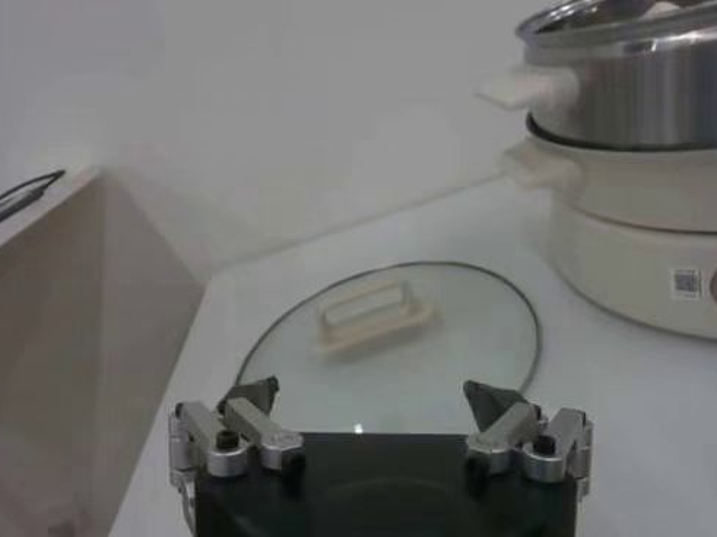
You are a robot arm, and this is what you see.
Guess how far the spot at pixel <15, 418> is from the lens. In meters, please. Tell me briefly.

Around 0.824 metres.

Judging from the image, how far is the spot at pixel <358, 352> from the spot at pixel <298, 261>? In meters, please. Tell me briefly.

~0.246 metres

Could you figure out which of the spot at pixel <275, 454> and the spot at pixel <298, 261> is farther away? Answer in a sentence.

That's the spot at pixel <298, 261>.

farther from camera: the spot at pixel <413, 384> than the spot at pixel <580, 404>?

yes

